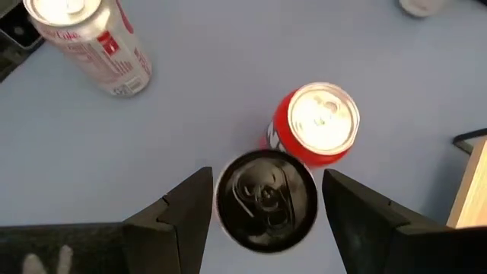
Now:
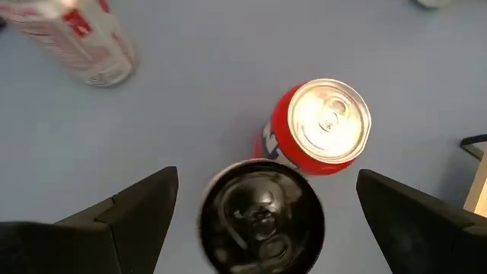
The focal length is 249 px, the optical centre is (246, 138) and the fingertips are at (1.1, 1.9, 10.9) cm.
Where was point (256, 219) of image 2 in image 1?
[262, 195]
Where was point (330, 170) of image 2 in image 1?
[325, 160]
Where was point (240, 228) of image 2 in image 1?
[250, 202]
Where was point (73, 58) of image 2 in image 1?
[102, 73]
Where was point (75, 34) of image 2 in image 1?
[106, 52]
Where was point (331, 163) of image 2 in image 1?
[325, 154]
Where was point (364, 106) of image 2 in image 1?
[353, 106]
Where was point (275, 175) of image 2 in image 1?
[277, 161]
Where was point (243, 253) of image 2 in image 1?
[254, 223]
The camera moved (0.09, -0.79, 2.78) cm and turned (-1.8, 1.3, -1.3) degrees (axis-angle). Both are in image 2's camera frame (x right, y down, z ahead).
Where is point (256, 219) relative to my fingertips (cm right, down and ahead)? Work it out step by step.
Same point in image 1: (262, 195)
Lens distortion: small
Without the rotation = (262, 195) rotated by (1.8, -1.3, 1.3) degrees = (255, 187)
Parallax in y = 187 - 219 = -32 px
Pixels from centre = 187 - 138 = 49 px
Depth = (focal length * move down - pixels from centre * move ahead) / parallax = (249 * (-0.79) - 49 * 2.78) / (-32) = (-196.71 - 136.22) / (-32) = -332.93 / (-32) = 10.4 cm
Right of the camera = (x - centre x) * depth / focal length = (256 - 246) * 10.4 / 249 = 0.4 cm
Down from the camera = (y - centre y) * depth / focal length = (219 - 138) * 10.4 / 249 = 3.4 cm
From the fingertips = (right, down, depth) - fingertips = (0.4, 3.4, 10.4) - (1.1, 1.9, 10.9) = (-0.7, 1.5, -0.5) cm
Is that point where the fingertips would close? maybe
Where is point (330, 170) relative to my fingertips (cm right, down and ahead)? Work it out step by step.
Same point in image 1: (325, 160)
Lens distortion: small
Without the rotation = (325, 160) rotated by (1.8, -1.3, 1.3) degrees = (318, 154)
Parallax in y = 154 - 170 = -16 px
Pixels from centre = 154 - 138 = 16 px
Depth = (focal length * move down - pixels from centre * move ahead) / parallax = (249 * (-0.79) - 16 * 2.78) / (-16) = (-196.71 - 44.48) / (-16) = -241.19 / (-16) = 15.1 cm
Right of the camera = (x - centre x) * depth / focal length = (330 - 246) * 15.1 / 249 = 5.1 cm
Down from the camera = (y - centre y) * depth / focal length = (170 - 138) * 15.1 / 249 = 1.9 cm
From the fingertips = (right, down, depth) - fingertips = (5.1, 1.9, 15.1) - (1.1, 1.9, 10.9) = (4.0, 0.0, 4.2) cm
Is that point where the fingertips would close? no
